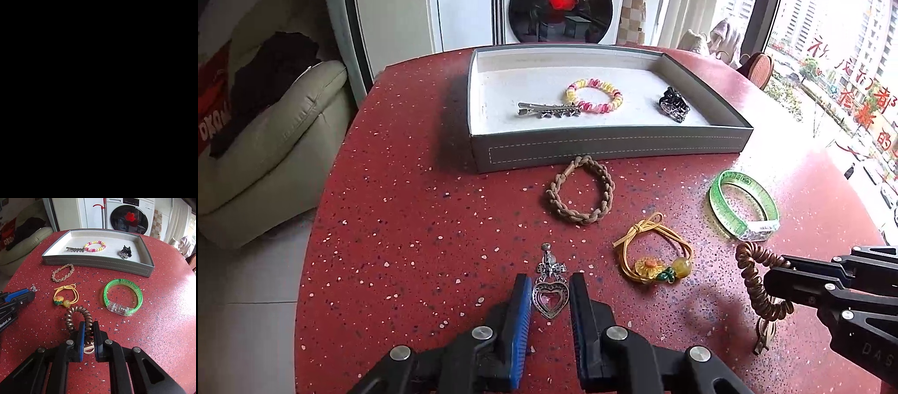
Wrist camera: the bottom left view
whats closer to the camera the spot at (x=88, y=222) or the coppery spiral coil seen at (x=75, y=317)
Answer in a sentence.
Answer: It looks like the coppery spiral coil seen at (x=75, y=317) is nearer.
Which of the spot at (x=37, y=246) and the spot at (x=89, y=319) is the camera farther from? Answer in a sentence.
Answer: The more distant is the spot at (x=37, y=246).
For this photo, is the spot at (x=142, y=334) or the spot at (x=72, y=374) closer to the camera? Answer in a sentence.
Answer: It looks like the spot at (x=72, y=374) is nearer.
